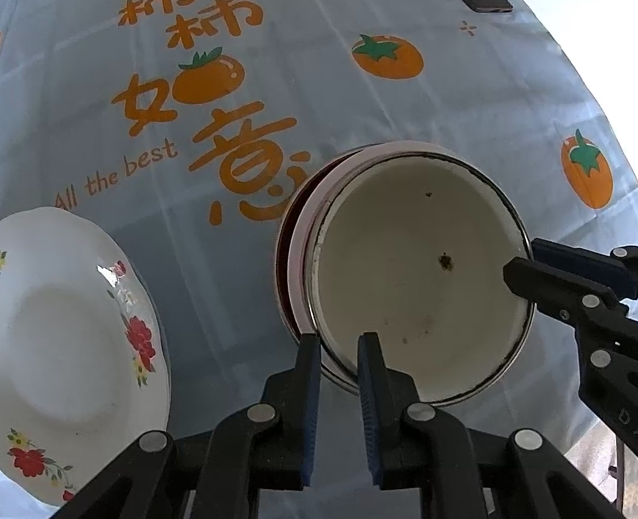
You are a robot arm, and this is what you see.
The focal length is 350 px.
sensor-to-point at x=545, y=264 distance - 12.7 cm
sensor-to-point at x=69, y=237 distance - 16.2 cm
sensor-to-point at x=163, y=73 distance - 22.9 cm
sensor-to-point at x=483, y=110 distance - 26.0 cm
